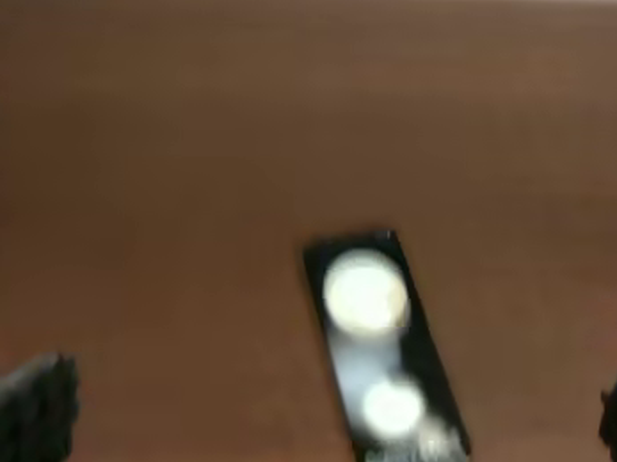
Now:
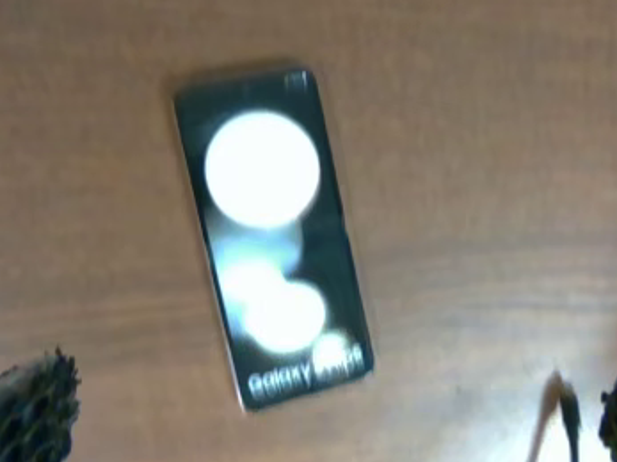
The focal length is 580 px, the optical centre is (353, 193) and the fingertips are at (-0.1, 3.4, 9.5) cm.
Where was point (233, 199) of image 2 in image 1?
[347, 318]
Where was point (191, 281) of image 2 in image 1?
[316, 381]
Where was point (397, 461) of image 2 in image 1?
out of view
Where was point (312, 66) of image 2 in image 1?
[393, 227]
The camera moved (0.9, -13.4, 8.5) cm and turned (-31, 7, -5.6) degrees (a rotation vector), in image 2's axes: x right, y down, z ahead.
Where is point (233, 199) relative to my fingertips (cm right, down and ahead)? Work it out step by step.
Match in image 1: (347, 318)
Lens distortion: small
Without the rotation = (347, 318) rotated by (31, -7, 5.6) degrees = (276, -10)
Shift in y = -10 − 199 = -209 px
Pixels from centre = -10 − 193 = -203 px
Depth = (focal length × move down − pixels from centre × move ahead) ÷ shift = (580 × (-13.4) − (-203) × 8.5) ÷ (-209) = (-7772 − (-1725.5)) ÷ (-209) = -6046.5 ÷ (-209) = 28.9 cm
Right of the camera = (x − centre x) × depth ÷ focal length = (233 − 353) × 28.9 ÷ 580 = -6.0 cm
Down from the camera = (y − centre y) × depth ÷ focal length = (199 − 193) × 28.9 ÷ 580 = 0.3 cm
From the fingertips = (right, down, depth) − fingertips = (-6.0, 0.3, 28.9) − (-0.1, 3.4, 9.5) = (-5.9, -3.1, 19.4) cm
Between the fingers? no
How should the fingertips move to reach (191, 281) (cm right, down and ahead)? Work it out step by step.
Match in image 1: (316, 381)
Lens distortion: small
Without the rotation = (316, 381) rotated by (31, -7, 5.6) degrees = (241, 51)
Shift in y = 51 − 281 = -230 px
Pixels from centre = 51 − 193 = -142 px
Depth = (focal length × move down − pixels from centre × move ahead) ÷ shift = (580 × (-13.4) − (-142) × 8.5) ÷ (-230) = (-7772 − (-1207)) ÷ (-230) = -6565 ÷ (-230) = 28.5 cm
Right of the camera = (x − centre x) × depth ÷ focal length = (191 − 353) × 28.5 ÷ 580 = -8.0 cm
Down from the camera = (y − centre y) × depth ÷ focal length = (281 − 193) × 28.5 ÷ 580 = 4.3 cm
From the fingertips = (right, down, depth) − fingertips = (-8.0, 4.3, 28.5) − (-0.1, 3.4, 9.5) = (-7.9, 0.9, 19.0) cm
Between the fingers? no
